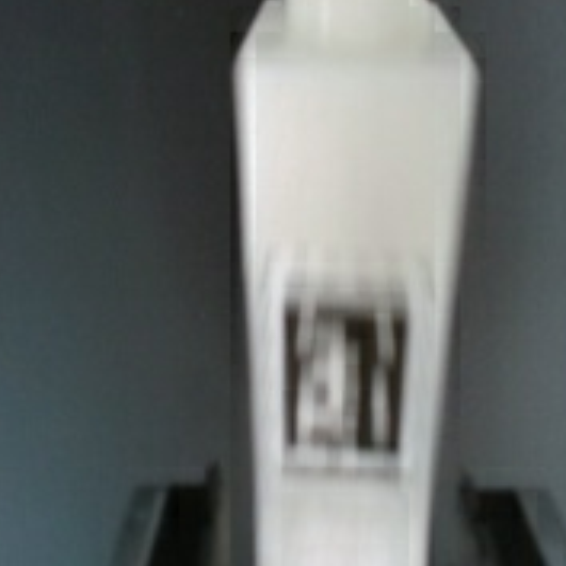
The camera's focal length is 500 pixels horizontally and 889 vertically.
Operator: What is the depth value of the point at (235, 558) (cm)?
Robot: 13.7 cm
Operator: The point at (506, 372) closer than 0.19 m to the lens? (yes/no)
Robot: yes
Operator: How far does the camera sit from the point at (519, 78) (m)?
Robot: 0.103 m
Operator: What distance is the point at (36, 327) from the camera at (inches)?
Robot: 5.0 in
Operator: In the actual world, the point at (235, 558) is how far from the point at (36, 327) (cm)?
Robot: 5.9 cm
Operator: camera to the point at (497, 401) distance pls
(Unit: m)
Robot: 0.121 m
